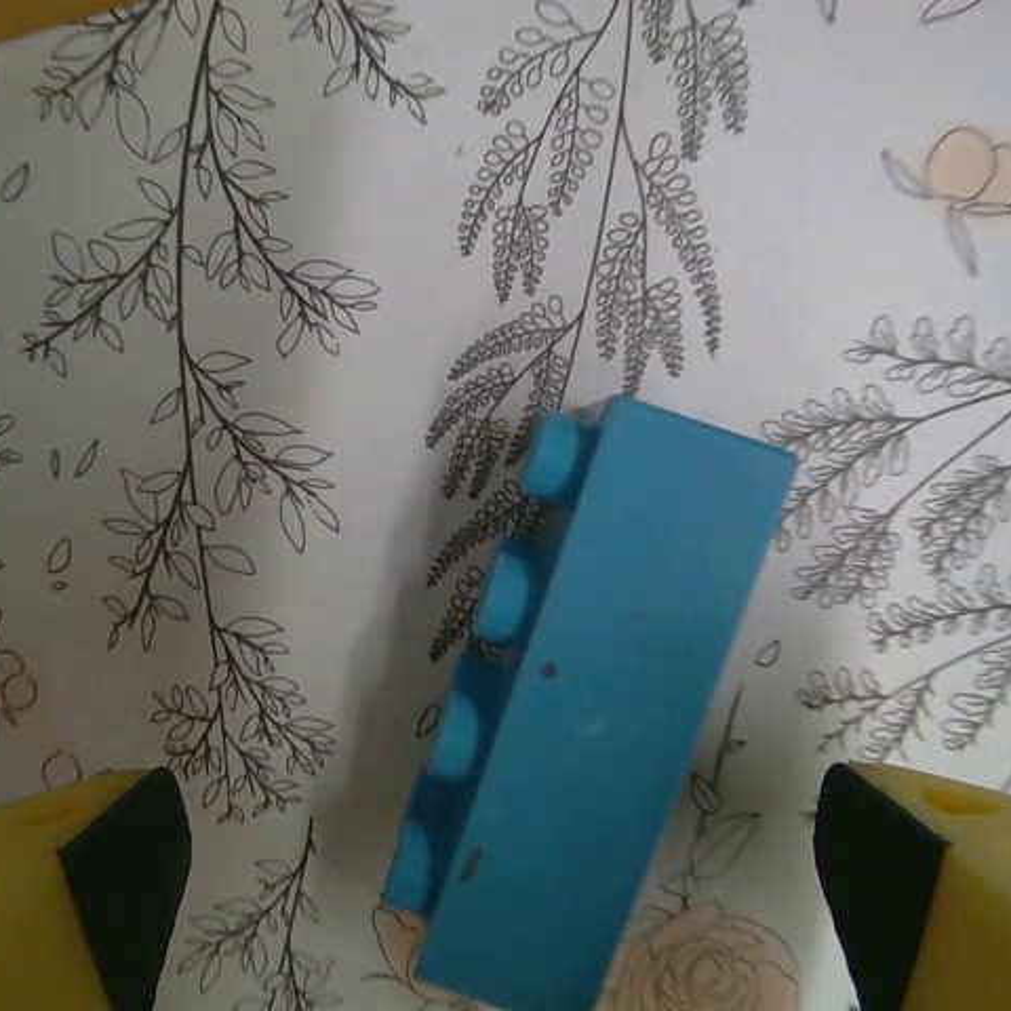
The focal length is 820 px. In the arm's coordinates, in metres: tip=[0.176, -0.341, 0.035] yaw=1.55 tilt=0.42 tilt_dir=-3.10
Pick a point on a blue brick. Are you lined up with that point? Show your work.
Blue brick: at (592, 719)
Where the gripper would land: (501, 807)
Offset right in the image ≈ 0.010 m
Offset up in the image ≈ 0.013 m
Image right, in the arm's axes = (cos(yaw), sin(yaw)) = (cos(1.55), sin(1.55)) = (0.021, 1.000)
Image up, in the arm's axes = (-sin(yaw), cos(yaw)) = (-1.000, 0.021)
Move = offset right × image right + offset up × image up = 0.010 × (0.021, 1.000) + 0.013 × (-1.000, 0.021) = (-0.013, 0.010) m
Goal = tip + move = (0.176, -0.341) + (-0.013, 0.010) = (0.163, -0.331) m
Length of the move = √((-0.013)² + 0.010²) = 0.016 m
Lined up (within 0.02 m)? 0.016 < 0.02, so yes
